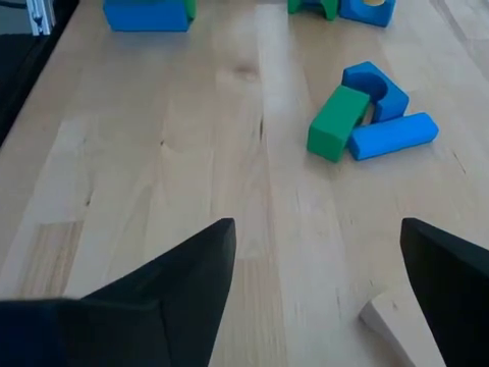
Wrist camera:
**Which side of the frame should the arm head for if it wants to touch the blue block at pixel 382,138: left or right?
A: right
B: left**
A

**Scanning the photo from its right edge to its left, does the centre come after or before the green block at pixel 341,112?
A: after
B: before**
A

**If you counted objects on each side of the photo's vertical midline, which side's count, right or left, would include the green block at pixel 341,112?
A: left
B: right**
B

